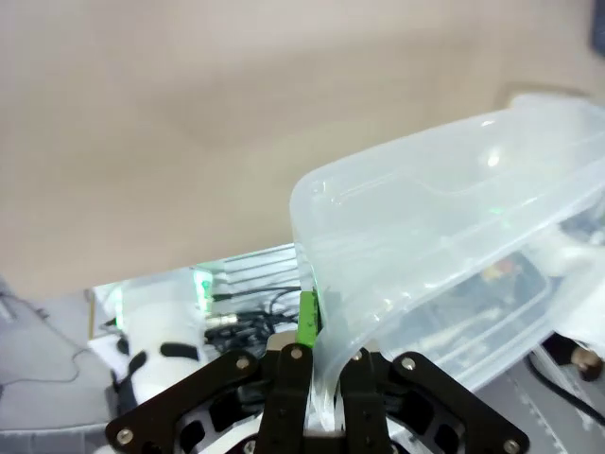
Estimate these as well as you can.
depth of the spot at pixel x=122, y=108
25.5 centimeters
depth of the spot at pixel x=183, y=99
27.2 centimeters
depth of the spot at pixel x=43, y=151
24.5 centimeters
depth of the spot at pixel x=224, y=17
23.9 centimeters
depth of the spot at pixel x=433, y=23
29.7 centimeters
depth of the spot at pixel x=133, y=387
38.6 centimeters
